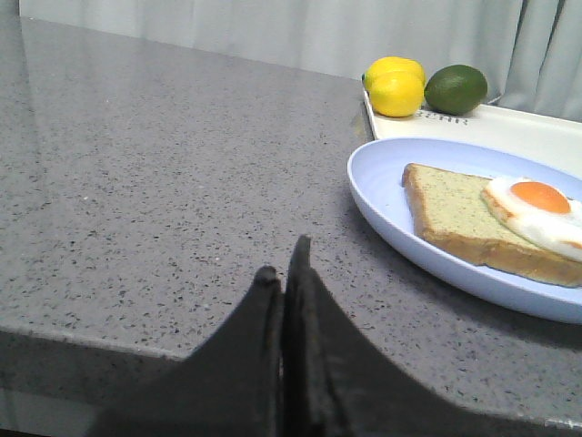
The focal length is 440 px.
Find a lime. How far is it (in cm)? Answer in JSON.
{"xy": [456, 90], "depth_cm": 59.1}
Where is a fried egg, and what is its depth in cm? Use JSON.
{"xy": [530, 207], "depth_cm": 29.6}
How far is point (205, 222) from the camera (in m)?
0.279
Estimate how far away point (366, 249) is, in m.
0.282
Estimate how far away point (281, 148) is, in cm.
41.2
